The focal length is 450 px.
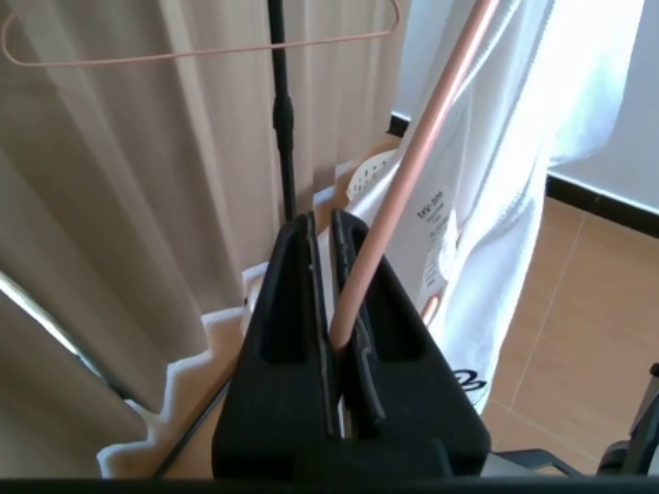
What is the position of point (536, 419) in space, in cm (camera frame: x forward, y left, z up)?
(120.1, -53.5, -45.1)

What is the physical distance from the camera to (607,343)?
52.69 inches

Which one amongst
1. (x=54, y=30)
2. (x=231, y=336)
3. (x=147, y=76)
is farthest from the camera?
(x=231, y=336)

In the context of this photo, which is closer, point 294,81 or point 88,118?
point 88,118

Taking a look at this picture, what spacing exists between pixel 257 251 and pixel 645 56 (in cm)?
117.9

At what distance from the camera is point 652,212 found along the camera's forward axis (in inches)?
60.03

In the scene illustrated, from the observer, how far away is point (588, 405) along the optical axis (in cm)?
123.0

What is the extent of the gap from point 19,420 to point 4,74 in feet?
2.029

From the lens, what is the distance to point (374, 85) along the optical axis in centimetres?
146.7

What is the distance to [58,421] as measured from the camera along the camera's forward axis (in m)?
0.864

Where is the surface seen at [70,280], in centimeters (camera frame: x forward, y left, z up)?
(69.6, 43.0, -5.6)

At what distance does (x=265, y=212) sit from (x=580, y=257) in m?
1.048

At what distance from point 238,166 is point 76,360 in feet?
1.664

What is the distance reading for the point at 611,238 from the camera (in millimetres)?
1571

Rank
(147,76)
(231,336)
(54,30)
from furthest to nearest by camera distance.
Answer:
1. (231,336)
2. (147,76)
3. (54,30)

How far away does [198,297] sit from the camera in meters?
1.116

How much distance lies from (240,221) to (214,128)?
0.317 meters

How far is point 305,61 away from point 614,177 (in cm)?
113.4

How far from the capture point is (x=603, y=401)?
48.79 inches

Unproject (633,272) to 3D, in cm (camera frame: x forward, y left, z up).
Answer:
(148.9, -96.0, -8.1)

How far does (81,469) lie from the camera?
96.7 centimetres

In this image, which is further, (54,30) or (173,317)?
(173,317)
